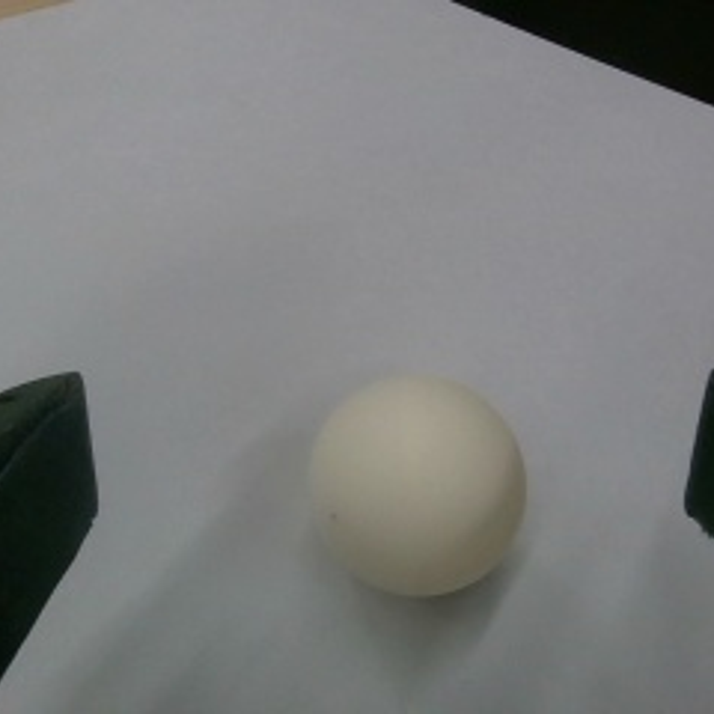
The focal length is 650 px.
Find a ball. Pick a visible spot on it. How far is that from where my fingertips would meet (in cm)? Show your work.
Where the fingertips would meet: pixel (379, 400), depth ≈ 11.4 cm
Ball: pixel (417, 483), depth ≈ 10.5 cm
Ahead = object depth - fingertip depth = 10.5 - 11.4 = -0.9 cm
Right of the fingertips ≈ 0.6 cm
Down from the fingertips ≈ 1.3 cm
Distance = √(ahead² + right² + down²) = √((-0.9)² + 0.6² + 1.3²) = 1.7 cm
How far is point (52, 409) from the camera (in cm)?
7.5
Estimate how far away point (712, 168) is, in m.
0.248
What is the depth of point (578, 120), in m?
0.262
